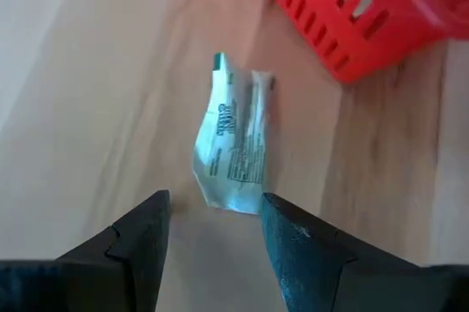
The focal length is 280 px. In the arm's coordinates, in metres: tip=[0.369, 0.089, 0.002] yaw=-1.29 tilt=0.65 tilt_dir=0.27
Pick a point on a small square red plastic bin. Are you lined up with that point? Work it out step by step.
Small square red plastic bin: at (362, 34)
Spot straight below the gripper: (219, 207)
Error right in the image ≈ 0.047 m
Error up in the image ≈ 0.054 m
Image right, in the arm's axes = (cos(yaw), sin(yaw)) = (cos(-1.29), sin(-1.29)) = (0.277, -0.961)
Image up, in the arm's axes = (-sin(yaw), cos(yaw)) = (0.961, 0.277)
Move = error right × image right + error up × image up = 0.047 × (0.277, -0.961) + 0.054 × (0.961, 0.277) = (0.065, -0.030) m
New position = tip + move = (0.369, 0.089) + (0.065, -0.030) = (0.434, 0.059) m
Length of the move = √(0.065² + (-0.030)²) = 0.072 m
Lined up (within 0.02 m)? 0.072 ≥ 0.02, so no
